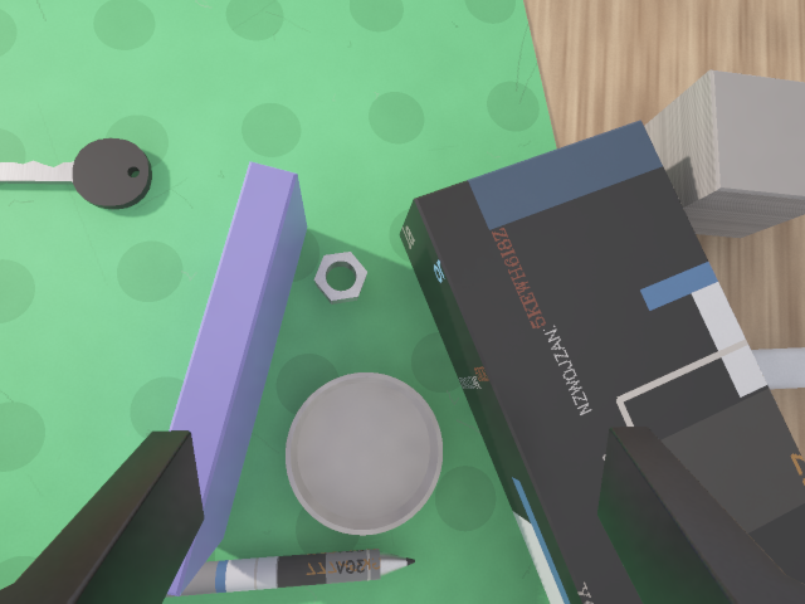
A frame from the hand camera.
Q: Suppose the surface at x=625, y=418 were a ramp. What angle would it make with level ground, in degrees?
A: approx. 0°
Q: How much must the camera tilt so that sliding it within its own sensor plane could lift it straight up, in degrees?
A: approx. 78°
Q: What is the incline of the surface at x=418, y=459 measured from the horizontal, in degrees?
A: approx. 0°
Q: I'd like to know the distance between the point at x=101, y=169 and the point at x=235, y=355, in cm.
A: approx. 10 cm
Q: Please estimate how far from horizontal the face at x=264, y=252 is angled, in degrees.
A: approx. 2°
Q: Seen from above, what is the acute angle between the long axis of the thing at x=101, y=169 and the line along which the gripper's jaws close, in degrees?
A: approx. 8°
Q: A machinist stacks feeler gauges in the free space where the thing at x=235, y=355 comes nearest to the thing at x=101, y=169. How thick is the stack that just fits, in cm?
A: approx. 4 cm
